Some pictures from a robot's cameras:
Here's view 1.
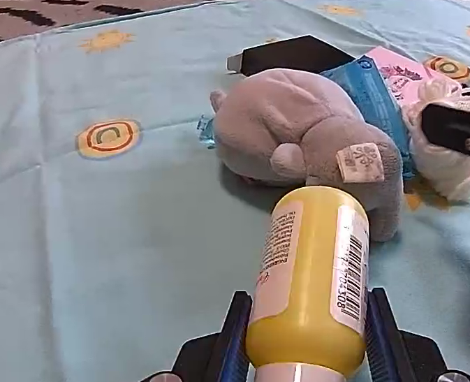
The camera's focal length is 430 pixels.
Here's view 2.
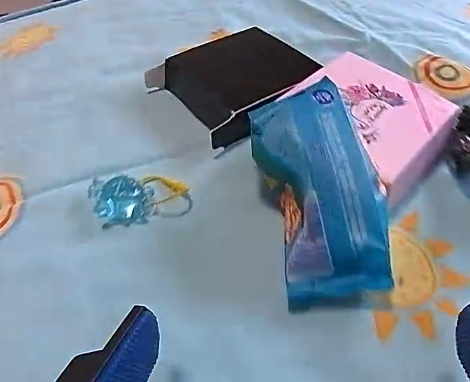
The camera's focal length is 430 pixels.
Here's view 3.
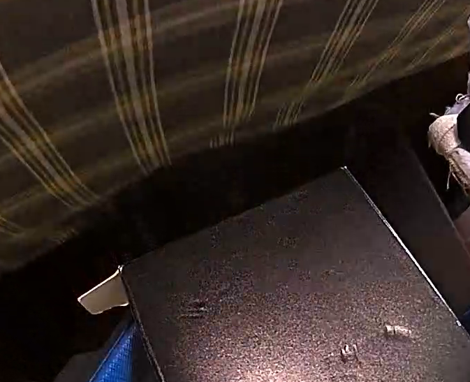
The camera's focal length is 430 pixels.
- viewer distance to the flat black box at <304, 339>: 9.2 centimetres.
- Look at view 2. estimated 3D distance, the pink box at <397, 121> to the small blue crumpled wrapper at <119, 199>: 13.4 centimetres.
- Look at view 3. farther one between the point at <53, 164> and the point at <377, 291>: The point at <53, 164>.
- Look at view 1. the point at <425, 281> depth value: 17.1 centimetres.
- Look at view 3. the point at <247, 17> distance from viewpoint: 12.2 centimetres.
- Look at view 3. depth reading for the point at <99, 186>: 19.2 centimetres.
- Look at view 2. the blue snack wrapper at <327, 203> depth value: 15.1 centimetres.
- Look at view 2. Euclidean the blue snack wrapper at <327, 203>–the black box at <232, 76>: 11.3 centimetres.
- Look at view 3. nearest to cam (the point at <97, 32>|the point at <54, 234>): The point at <97, 32>.
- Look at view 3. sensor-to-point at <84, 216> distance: 22.4 centimetres.
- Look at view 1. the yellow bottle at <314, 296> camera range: 9.8 centimetres.
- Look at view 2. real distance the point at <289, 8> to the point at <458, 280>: 27.3 centimetres.
